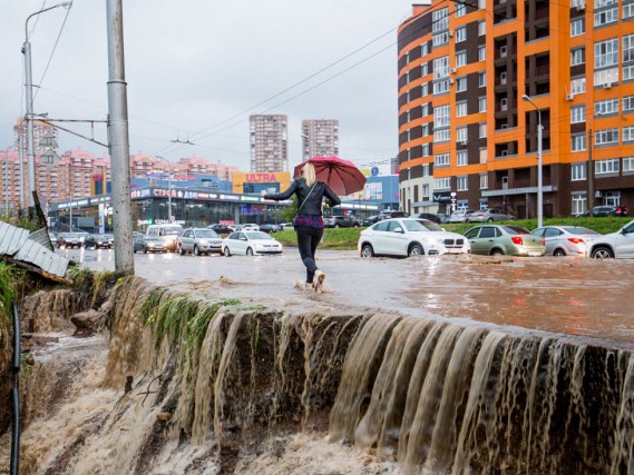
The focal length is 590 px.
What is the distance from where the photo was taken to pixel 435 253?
19.5 m

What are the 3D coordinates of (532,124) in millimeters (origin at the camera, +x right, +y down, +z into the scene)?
(20148, -10644, 55487)

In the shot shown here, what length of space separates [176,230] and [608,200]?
37.7 metres

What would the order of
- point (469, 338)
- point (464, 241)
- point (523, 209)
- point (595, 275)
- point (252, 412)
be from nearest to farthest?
point (469, 338) < point (252, 412) < point (595, 275) < point (464, 241) < point (523, 209)

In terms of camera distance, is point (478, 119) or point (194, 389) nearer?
point (194, 389)

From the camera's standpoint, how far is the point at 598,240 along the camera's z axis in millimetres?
18457

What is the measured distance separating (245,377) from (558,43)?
183 feet

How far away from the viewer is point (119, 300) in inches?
386

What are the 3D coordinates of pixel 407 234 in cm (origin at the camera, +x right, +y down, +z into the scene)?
(310, -11, 2038)

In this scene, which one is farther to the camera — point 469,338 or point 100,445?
point 100,445

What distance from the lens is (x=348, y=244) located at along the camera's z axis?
40421 millimetres

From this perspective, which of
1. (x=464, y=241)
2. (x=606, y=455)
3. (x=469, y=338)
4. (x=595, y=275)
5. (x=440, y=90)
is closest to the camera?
(x=606, y=455)

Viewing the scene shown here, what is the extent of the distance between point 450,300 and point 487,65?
58.1 m

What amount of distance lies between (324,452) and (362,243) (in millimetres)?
17139

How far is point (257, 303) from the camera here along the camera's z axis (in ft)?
22.1

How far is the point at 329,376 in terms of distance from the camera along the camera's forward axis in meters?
5.65

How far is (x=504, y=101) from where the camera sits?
2346 inches

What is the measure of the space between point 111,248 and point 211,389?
4524 cm

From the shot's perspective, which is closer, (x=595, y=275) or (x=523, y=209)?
(x=595, y=275)

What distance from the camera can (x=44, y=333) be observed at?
10777mm

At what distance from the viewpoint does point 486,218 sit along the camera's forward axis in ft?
162

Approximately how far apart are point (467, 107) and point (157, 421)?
207 feet

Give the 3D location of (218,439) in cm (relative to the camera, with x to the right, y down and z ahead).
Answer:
(-94, 194, 568)
